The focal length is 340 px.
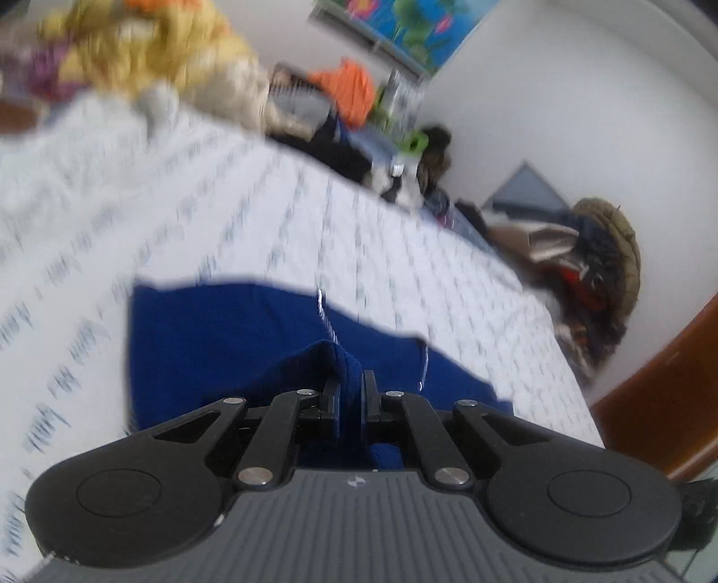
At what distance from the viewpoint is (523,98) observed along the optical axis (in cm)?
214.8

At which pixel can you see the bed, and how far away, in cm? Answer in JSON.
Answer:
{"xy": [314, 233], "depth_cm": 51.0}

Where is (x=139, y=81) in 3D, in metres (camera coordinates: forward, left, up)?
(0.468, 0.441, 0.452)

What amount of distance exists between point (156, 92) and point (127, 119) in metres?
0.075

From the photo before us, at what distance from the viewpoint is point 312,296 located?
1.309ft

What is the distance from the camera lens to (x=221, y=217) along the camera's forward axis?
1.320 ft

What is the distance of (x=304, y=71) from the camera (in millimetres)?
1838

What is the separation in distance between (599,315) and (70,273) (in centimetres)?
220.5

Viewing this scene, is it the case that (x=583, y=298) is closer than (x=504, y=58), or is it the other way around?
(x=583, y=298)

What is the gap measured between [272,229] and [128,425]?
328 mm

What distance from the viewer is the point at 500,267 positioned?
0.973m

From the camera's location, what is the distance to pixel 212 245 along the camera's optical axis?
0.360 metres

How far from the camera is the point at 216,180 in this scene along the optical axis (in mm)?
446

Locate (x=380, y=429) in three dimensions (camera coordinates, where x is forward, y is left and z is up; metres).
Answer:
(0.093, -0.008, -0.038)

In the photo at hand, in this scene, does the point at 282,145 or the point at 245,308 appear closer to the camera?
the point at 245,308

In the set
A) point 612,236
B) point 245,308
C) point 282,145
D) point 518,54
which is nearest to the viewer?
point 245,308

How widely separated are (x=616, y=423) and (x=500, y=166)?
2.191 metres

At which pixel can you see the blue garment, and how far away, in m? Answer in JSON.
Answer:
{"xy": [225, 341], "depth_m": 0.277}

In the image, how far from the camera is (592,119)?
68.46 inches
